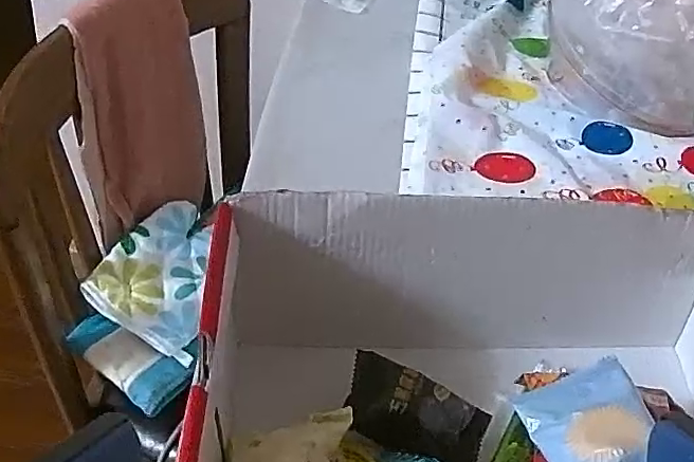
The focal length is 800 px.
Input: Seen from the camera, in which direction would pushing the dark packet at 415,405 sideways never bring it nearer to the light blue packet at 589,437: left or right?
(A) right (B) left
Output: (B) left
Input: To push the dark packet at 415,405 closer to the light blue packet at 589,437, which way in the camera image should the gripper shove it, right or left?
(A) left (B) right
Output: (B) right
